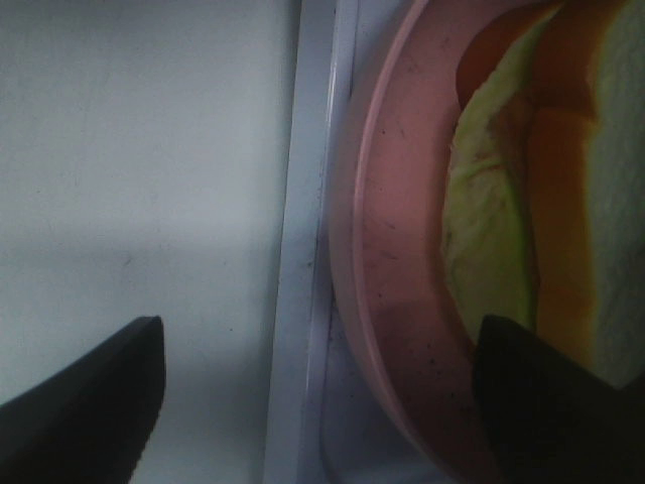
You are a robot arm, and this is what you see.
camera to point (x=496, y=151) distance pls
Depth: 6.6 in.

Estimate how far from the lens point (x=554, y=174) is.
Close to 6.2 in.

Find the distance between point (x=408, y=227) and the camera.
Roughly 6.9 in.

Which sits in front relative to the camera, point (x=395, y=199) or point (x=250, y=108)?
Point (x=395, y=199).

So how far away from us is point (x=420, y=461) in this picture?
Depth: 8.2 in.

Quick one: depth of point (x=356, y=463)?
Maybe 7.5 in.

